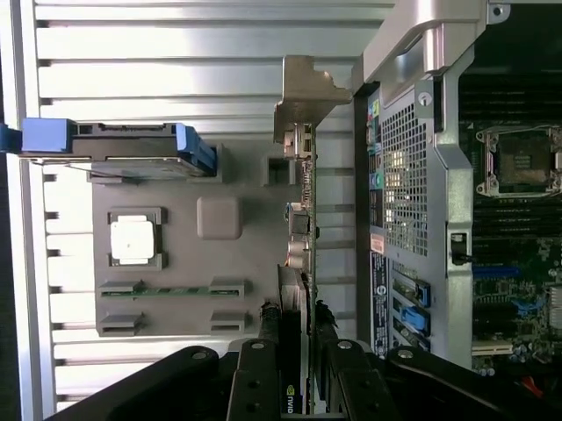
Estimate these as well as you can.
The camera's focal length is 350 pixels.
In the actual world, the spot at pixel (478, 260) is how far from the spot at pixel (471, 32) in mm?
Answer:
That's roughly 244 millimetres.
How far into the scene is the spot at pixel (121, 111), counting from the camera in mm?
Answer:
366 millimetres from the camera.
How far back from the lens is the spot at pixel (462, 219) in mm?
Answer:
The spot at pixel (462, 219) sits about 211 millimetres away.
Please estimate how far the spot at pixel (479, 101) lies from the spot at pixel (121, 111). (Unit: mm)
Answer:
My estimate is 379 millimetres.
Please give distance of the spot at pixel (198, 301) from the spot at pixel (414, 61). (Unit: mm)
Answer:
approx 298 millimetres
In terms of distance to the camera, which is greater: the spot at pixel (471, 32) or the spot at pixel (478, 260)?
Answer:
It would be the spot at pixel (478, 260).
Need depth of the spot at pixel (479, 101) from the camera. (Unit: mm)
Answer:
I'd estimate 359 millimetres.
